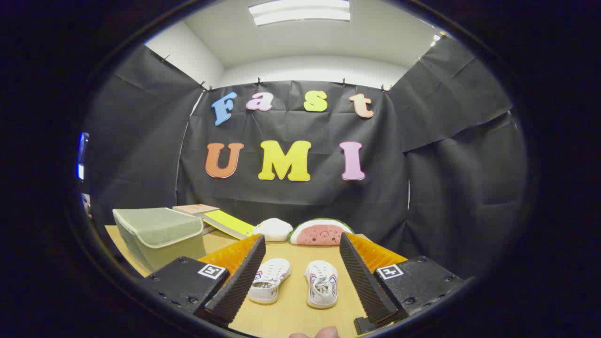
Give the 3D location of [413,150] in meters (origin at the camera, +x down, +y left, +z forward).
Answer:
(-0.181, -0.784, 0.872)

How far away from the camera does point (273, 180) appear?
1.00m

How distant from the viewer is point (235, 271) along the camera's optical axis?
0.233 feet

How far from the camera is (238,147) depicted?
105.7 cm

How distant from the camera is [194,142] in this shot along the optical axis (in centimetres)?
103.3

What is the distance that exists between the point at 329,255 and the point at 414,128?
3.474 ft

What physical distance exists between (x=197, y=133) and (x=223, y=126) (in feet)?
0.88

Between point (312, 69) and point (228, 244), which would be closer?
point (228, 244)

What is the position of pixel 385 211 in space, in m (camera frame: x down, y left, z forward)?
(0.316, -0.566, 0.928)

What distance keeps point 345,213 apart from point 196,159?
125.3cm

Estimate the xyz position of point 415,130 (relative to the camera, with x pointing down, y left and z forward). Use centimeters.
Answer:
(-33.9, -78.6, 82.0)

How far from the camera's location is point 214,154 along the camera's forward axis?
104.2cm

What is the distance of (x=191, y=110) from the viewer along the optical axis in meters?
1.07

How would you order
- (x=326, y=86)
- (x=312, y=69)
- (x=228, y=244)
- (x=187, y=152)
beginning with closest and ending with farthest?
(x=228, y=244)
(x=187, y=152)
(x=326, y=86)
(x=312, y=69)

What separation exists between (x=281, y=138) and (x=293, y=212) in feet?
1.97

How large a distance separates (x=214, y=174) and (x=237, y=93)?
36.52 inches

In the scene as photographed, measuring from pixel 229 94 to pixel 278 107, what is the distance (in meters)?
0.61

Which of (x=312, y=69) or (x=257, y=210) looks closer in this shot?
(x=257, y=210)

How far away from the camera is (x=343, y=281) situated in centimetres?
28.7

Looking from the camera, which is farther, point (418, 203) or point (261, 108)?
point (261, 108)

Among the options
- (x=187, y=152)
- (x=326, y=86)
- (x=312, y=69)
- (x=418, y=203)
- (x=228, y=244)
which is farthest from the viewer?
(x=312, y=69)

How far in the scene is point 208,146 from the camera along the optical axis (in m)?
1.06

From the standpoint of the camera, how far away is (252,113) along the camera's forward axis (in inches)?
44.12
